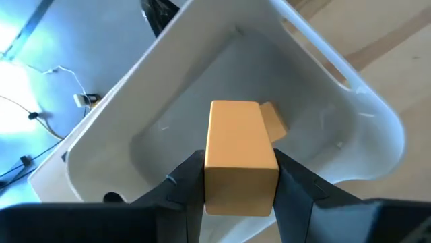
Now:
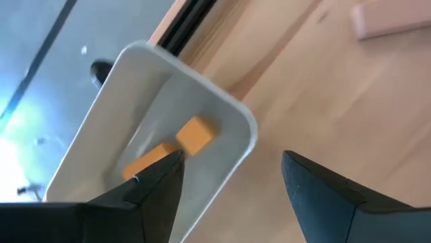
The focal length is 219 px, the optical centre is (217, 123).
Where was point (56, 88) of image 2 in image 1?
[77, 17]
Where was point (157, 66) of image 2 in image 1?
[234, 18]
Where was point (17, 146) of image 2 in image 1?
[31, 71]
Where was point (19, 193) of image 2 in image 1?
[30, 118]
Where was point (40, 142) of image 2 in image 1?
[54, 71]
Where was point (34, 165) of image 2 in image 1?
[47, 93]
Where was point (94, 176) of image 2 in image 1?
[125, 139]
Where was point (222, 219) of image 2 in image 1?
hidden
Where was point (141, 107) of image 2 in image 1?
[196, 68]
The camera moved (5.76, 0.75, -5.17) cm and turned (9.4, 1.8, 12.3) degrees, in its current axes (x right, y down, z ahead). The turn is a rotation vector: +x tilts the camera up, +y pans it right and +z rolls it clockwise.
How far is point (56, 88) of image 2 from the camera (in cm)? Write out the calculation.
Same point in image 1: (77, 17)
Lens distortion: small
Corrected for the turn = (77, 17) rotated by (-9.4, -1.8, -12.3) degrees = (60, 88)
Shift in x = 60 - 56 = 4 px, too small to triangulate
Depth: about 145.5 cm
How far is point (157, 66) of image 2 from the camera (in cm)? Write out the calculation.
Same point in image 1: (234, 18)
Lens distortion: small
Corrected for the turn = (234, 18) rotated by (-9.4, -1.8, -12.3) degrees = (209, 59)
Shift in x = 209 - 157 = 52 px
Pixels from centre = 209 - 217 = -8 px
Depth = (focal length * move right - pixels from centre * move ahead) / shift = (219 * 5.76 - (-8) * (-5.17)) / 52 = (1261.44 - 41.36) / 52 = 1220.08 / 52 = 23.5 cm
